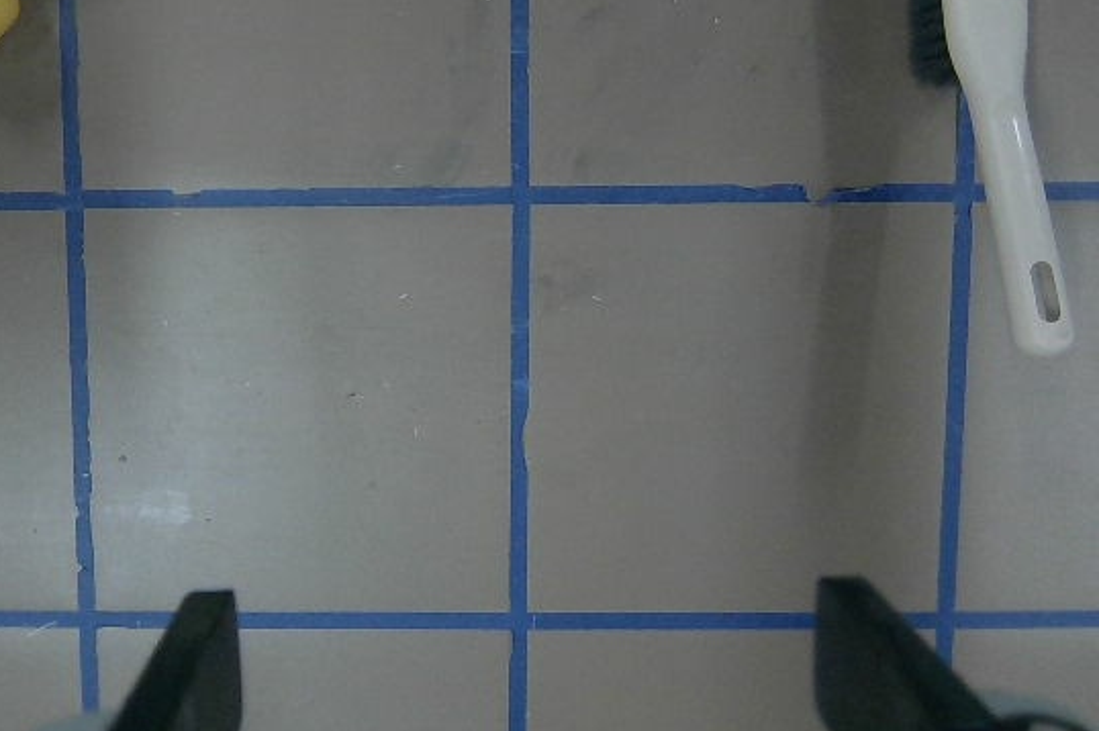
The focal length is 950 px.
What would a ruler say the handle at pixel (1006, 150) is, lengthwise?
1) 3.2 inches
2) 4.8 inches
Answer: 2)
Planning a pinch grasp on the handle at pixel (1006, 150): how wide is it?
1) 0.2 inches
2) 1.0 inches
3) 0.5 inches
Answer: 2)
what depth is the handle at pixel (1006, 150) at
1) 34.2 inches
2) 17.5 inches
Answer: 2)
